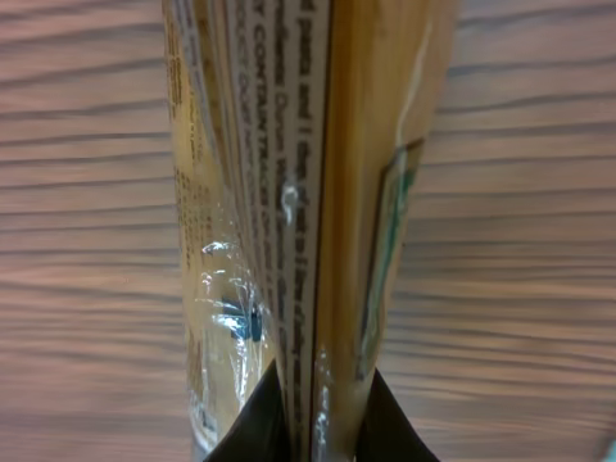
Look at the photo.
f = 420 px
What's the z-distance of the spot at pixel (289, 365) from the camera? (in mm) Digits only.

70

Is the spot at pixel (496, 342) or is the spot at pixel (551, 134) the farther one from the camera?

spot at pixel (496, 342)

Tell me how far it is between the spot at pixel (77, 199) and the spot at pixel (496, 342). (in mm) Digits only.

149

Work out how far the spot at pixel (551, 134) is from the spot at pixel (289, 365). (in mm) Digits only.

96

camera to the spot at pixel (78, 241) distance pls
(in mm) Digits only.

140

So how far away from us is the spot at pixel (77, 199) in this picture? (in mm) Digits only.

133

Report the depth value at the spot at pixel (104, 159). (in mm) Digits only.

126

